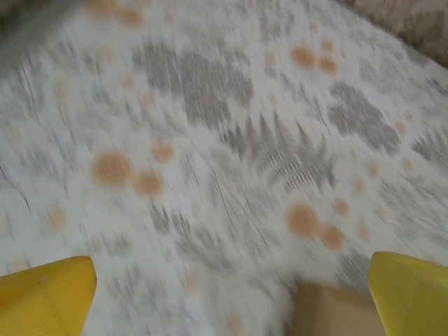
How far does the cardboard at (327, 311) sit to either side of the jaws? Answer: Right by 0.087 m
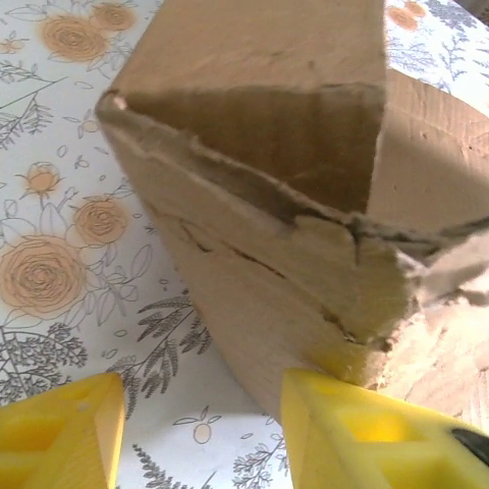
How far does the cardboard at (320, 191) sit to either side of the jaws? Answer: Right by 0.019 m
